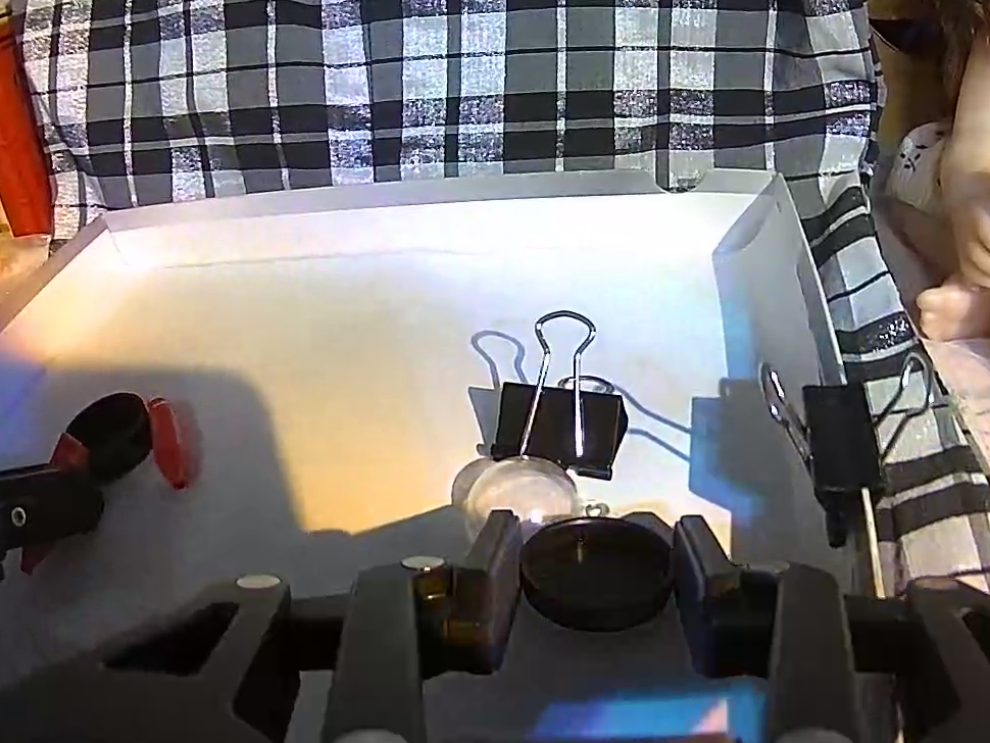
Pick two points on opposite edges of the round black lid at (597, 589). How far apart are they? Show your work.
Physical size ≈ 2.4 cm
Endpoints: (597, 515), (597, 633)
Size in the image = 633 − 515 = 118 px
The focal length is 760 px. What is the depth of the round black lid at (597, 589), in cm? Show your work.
Depth = focal length × physical size / size in the image = 760 × 2.4 / 118 = 15.5 cm
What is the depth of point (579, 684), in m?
0.151
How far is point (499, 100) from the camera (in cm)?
29.5
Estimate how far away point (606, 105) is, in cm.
29.8
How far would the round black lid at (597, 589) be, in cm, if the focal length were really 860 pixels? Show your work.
Depth = focal length × physical size / size in the image = 860 × 2.4 / 118 = 17.5 cm
